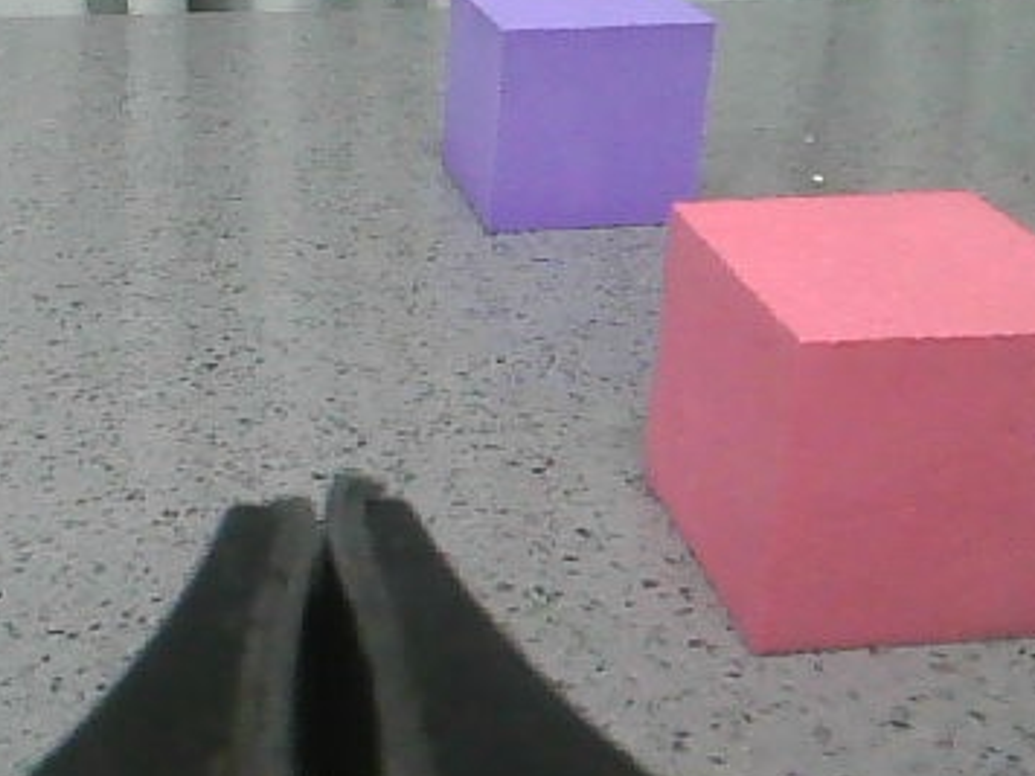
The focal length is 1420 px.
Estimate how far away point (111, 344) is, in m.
0.343
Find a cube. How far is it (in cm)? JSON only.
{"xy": [902, 402], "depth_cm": 22.3}
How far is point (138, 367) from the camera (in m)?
0.332
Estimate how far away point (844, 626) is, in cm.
23.9
